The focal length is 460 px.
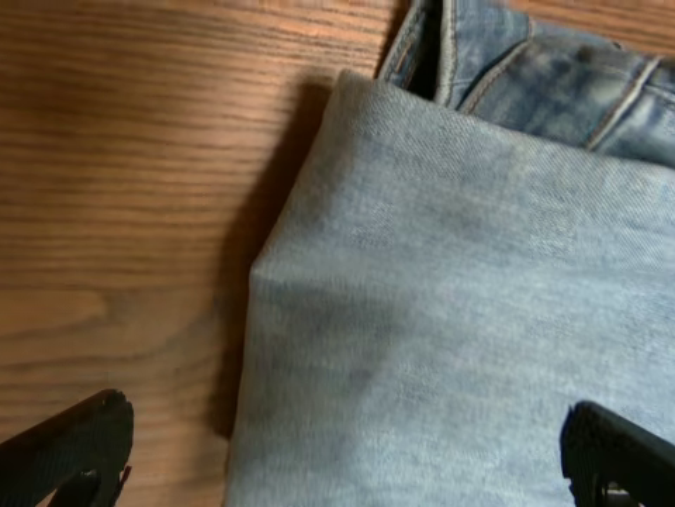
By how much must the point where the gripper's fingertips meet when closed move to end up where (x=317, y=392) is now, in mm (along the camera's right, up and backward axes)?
(-9, -12, -57)

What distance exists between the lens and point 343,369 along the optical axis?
0.150m

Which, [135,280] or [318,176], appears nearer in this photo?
[318,176]

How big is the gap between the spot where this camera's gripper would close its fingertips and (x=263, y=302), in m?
0.060

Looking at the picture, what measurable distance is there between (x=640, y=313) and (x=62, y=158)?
20.0 centimetres

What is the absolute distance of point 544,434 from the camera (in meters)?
0.164

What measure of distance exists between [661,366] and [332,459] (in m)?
0.128

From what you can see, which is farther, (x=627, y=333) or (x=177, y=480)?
(x=177, y=480)

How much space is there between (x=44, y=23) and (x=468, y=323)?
15.7cm

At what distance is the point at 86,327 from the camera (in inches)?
6.33

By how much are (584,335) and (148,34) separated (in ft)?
0.573

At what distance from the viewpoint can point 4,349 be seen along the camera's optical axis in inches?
6.17

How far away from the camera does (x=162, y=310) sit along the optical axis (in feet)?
0.542

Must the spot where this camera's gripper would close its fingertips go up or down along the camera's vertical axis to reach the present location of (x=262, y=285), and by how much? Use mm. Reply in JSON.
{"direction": "up", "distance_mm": 24}

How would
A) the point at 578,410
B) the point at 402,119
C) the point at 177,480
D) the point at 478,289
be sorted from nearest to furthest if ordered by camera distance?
the point at 578,410
the point at 402,119
the point at 478,289
the point at 177,480

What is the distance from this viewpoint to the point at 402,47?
0.155 m

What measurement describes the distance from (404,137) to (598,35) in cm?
10.5

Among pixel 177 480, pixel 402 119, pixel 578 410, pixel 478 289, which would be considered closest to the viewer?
pixel 578 410

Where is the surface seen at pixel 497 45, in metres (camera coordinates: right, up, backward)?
(0.054, 0.070, -0.152)

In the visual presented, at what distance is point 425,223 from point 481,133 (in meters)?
0.030

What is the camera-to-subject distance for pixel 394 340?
14.9cm

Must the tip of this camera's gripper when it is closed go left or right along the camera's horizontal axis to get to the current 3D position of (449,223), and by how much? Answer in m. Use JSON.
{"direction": "right", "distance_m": 0.032}

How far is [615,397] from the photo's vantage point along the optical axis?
167 millimetres

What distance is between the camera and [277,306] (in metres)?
0.146

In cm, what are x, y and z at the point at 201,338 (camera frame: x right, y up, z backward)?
(-5.1, -3.2, -17.2)

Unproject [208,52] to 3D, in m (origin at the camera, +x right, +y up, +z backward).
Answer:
(-0.040, 0.063, -0.145)
